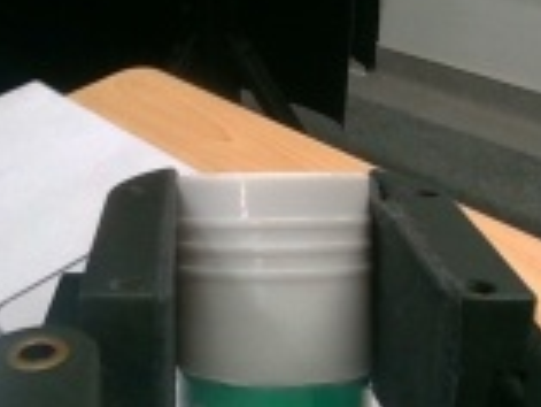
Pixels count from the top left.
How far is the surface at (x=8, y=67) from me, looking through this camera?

Around 43.8in

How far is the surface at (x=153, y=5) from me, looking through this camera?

Around 51.8in

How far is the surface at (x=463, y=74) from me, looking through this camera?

Around 73.3in

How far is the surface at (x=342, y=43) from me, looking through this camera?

Around 56.7in

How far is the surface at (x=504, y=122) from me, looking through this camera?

Around 70.5in

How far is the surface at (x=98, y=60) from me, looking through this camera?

Around 49.6in

